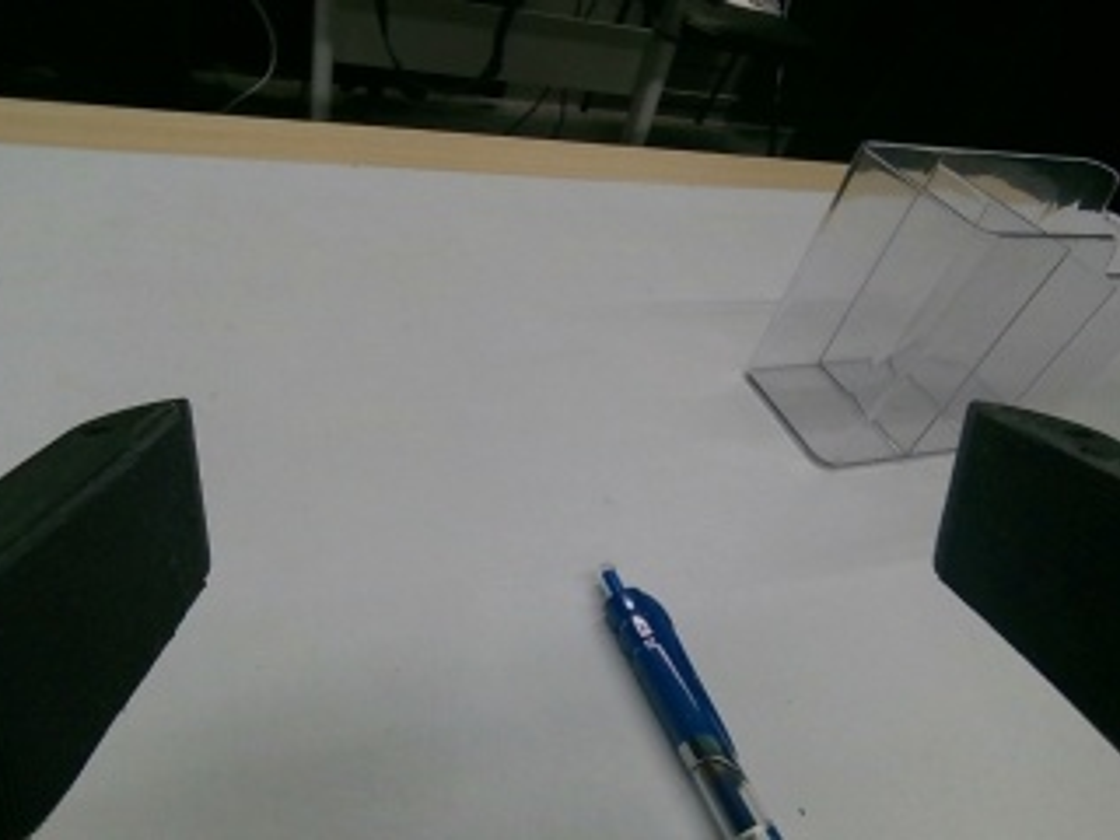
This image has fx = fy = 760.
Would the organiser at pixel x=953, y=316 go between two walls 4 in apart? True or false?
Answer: false
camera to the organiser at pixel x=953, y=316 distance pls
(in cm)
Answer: 24.3 cm, roughly.
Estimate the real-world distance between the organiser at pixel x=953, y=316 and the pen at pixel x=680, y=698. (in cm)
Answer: approx 15.2 cm
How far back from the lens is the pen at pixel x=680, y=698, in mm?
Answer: Approximately 194 mm.
